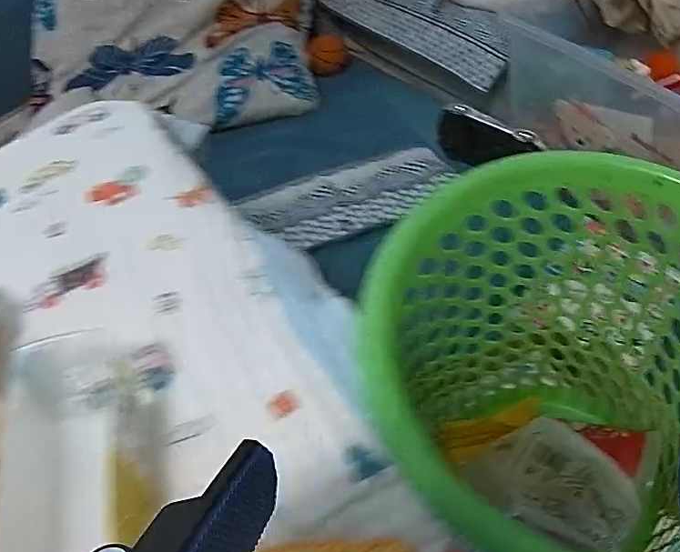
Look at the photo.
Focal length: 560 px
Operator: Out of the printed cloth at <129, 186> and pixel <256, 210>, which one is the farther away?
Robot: Pixel <256, 210> is farther.
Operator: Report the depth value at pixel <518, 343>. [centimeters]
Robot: Approximately 42.4 centimeters.
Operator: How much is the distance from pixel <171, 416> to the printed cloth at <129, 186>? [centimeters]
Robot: roughly 18.5 centimeters
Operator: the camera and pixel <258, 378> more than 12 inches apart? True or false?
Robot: False.
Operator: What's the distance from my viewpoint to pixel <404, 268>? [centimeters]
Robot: Roughly 27.7 centimeters from the viewpoint.
